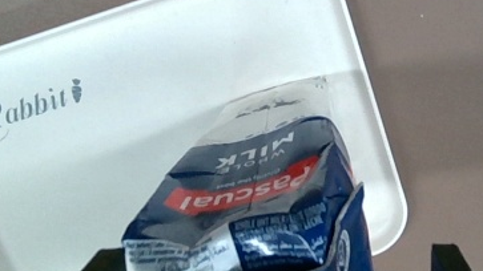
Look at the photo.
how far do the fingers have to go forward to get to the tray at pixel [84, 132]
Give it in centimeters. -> 19.1 centimeters
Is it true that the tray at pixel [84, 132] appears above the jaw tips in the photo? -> yes
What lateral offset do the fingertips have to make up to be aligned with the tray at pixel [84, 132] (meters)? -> 0.145 meters left
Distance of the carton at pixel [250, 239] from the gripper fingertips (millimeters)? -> 19 millimeters
